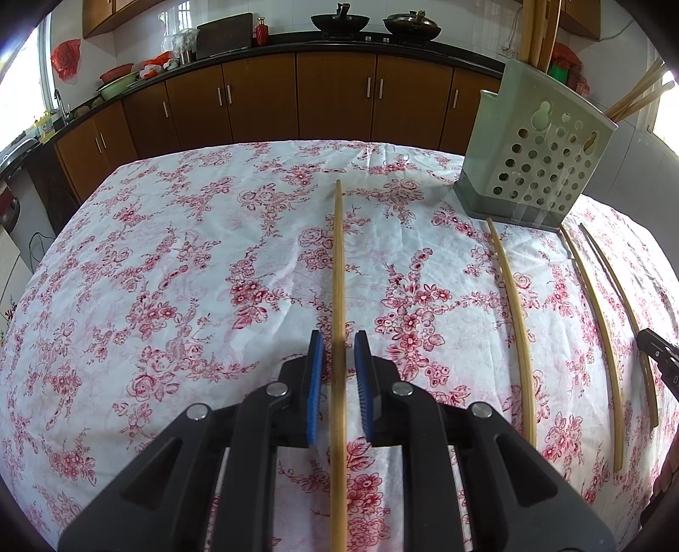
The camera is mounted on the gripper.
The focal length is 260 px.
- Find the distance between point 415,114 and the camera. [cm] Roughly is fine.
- 107 cm
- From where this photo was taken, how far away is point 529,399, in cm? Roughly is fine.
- 10 cm
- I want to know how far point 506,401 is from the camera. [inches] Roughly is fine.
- 4 in
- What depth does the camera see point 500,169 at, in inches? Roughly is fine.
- 6 in
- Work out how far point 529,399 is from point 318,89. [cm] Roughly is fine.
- 133 cm
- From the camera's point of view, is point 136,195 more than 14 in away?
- No
